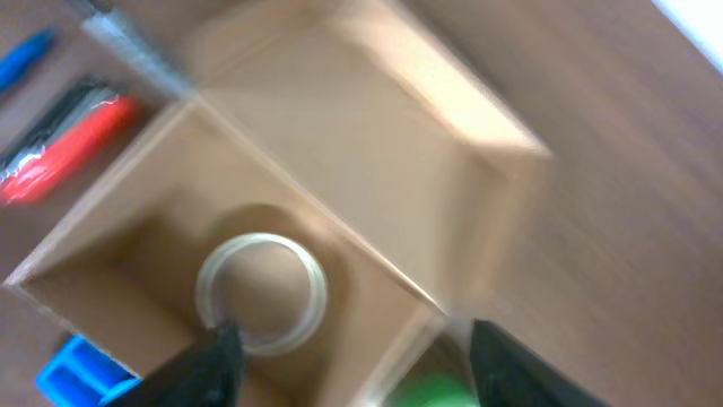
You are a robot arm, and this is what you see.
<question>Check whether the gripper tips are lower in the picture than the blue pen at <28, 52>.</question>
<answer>Yes.</answer>
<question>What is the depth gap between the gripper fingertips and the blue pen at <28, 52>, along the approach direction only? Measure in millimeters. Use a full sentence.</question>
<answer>Looking down the gripper's axis, the fingertips are behind the blue pen at <28, 52> by 221 millimeters.</answer>
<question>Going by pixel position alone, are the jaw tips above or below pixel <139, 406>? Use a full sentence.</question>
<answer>In the image, the jaw tips are above pixel <139, 406>.</answer>
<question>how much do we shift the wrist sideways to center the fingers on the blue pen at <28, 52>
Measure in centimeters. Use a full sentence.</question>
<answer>The TCP must translate sideways to align with the blue pen at <28, 52>, by 24.9 centimeters left.</answer>
